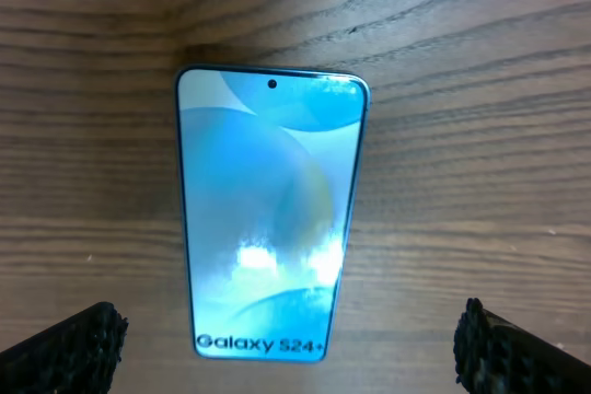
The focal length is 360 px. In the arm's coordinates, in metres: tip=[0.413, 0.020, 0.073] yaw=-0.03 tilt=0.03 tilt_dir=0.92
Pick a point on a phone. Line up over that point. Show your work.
Phone: at (269, 120)
Spot straight below the gripper: (290, 208)
Offset right in the picture ≈ -0.008 m
Offset up in the picture ≈ 0.039 m
Picture right, in the arm's axes = (cos(yaw), sin(yaw)) = (cos(-0.03), sin(-0.03)) = (1.000, -0.030)
Picture up, in the arm's axes = (-sin(yaw), cos(yaw)) = (0.030, 1.000)
Move = offset right × picture right + offset up × picture up = -0.008 × (1.000, -0.030) + 0.039 × (0.030, 1.000) = (-0.007, 0.039) m
Target = tip + move = (0.413, 0.020) + (-0.007, 0.039) = (0.406, 0.059) m
Length of the move = √((-0.007)² + 0.039²) = 0.040 m
Lined up before the move (within 0.02 m)? 0.040 ≥ 0.02, so no
